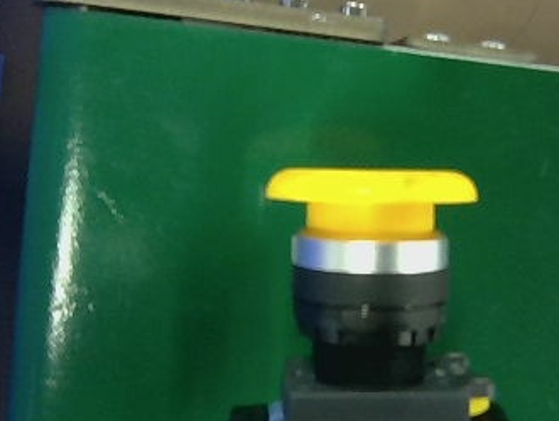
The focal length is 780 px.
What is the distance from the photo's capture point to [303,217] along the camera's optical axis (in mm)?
184

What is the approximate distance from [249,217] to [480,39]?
11.9 centimetres

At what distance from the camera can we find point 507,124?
0.189m

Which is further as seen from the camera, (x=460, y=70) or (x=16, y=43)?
(x=16, y=43)

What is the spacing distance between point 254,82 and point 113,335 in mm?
66

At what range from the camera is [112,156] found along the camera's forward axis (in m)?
0.178

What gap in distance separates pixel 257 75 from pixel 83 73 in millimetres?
39

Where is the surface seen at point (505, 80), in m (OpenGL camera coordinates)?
(0.055, 0.032, -0.188)

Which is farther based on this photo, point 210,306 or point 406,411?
point 210,306

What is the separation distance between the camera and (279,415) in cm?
14.6

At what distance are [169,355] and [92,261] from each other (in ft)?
0.093

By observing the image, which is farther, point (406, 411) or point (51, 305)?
point (51, 305)

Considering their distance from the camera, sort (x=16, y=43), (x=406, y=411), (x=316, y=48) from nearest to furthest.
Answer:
1. (x=406, y=411)
2. (x=316, y=48)
3. (x=16, y=43)

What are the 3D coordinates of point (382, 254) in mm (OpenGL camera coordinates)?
(18, -7, -134)

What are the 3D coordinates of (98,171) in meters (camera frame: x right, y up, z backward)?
(-0.041, 0.009, -0.178)

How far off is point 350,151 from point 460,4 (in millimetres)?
99

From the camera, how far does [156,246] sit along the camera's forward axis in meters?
0.181

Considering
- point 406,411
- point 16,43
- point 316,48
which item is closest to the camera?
point 406,411

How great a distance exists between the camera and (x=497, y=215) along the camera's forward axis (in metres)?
0.192

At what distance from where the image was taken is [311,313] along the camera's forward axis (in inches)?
5.47

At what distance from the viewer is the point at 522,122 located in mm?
190

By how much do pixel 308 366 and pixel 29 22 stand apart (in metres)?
0.152

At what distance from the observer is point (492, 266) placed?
0.633 feet
